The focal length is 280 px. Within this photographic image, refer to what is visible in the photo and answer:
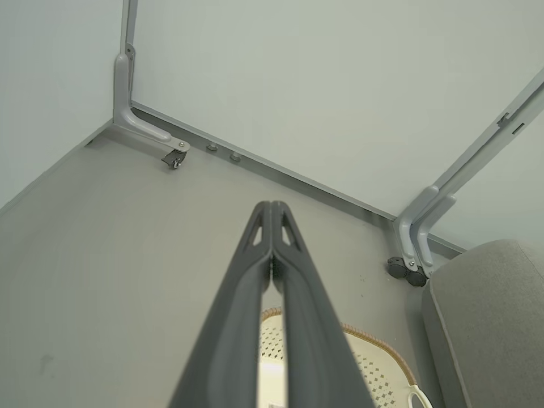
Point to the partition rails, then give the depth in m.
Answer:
[523, 113], 0.691 m

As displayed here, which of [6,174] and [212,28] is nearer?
[6,174]

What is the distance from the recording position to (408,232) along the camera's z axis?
905 mm

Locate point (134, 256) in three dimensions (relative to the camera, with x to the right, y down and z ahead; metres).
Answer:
(-0.289, 0.110, 0.578)

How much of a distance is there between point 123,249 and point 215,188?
0.307 meters

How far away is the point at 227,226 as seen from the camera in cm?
73.0

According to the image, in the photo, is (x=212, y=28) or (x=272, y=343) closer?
(x=272, y=343)

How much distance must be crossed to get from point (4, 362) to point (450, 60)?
1033mm

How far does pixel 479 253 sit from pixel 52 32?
3.016ft

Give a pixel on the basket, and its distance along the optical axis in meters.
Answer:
(374, 373), 0.500 meters

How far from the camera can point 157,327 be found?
50.6 centimetres

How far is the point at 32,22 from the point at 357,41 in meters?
0.624

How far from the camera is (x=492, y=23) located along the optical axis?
583 millimetres

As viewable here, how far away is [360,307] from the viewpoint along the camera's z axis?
715 mm

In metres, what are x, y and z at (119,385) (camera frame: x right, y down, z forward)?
(-0.240, 0.286, 0.428)

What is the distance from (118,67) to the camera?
24.26 inches

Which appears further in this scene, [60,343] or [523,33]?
[523,33]

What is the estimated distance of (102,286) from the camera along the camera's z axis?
514 mm

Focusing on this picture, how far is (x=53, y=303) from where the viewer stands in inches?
18.27
